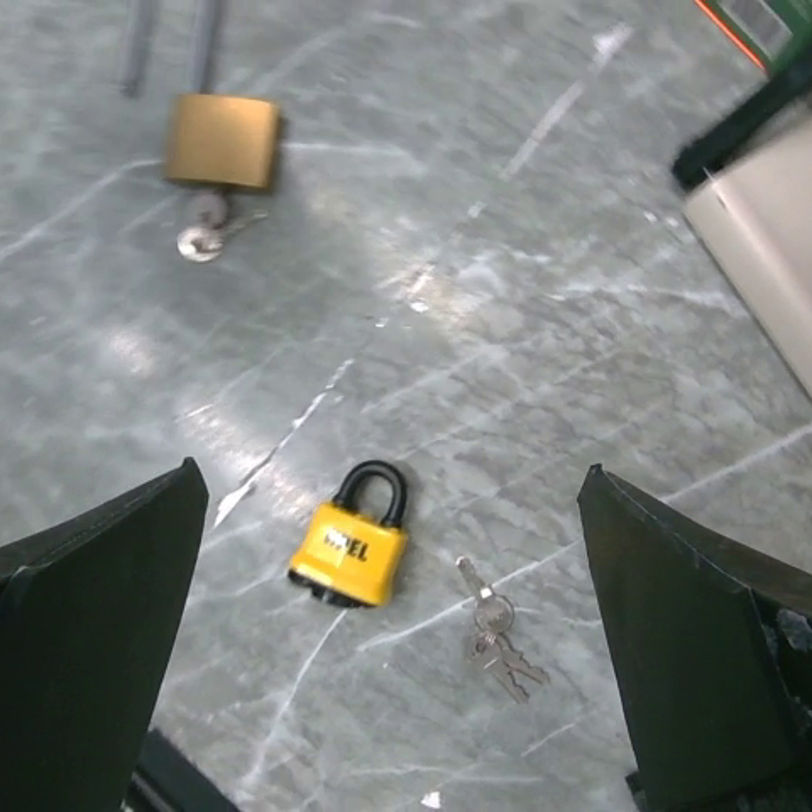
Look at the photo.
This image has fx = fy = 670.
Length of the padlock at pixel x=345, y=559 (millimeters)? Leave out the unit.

69

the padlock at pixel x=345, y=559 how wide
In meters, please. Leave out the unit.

0.044

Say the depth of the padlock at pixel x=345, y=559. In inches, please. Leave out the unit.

12.1

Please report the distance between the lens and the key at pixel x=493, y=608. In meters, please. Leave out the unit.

0.324

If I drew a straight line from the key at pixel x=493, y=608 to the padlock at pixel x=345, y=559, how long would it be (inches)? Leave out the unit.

3.0

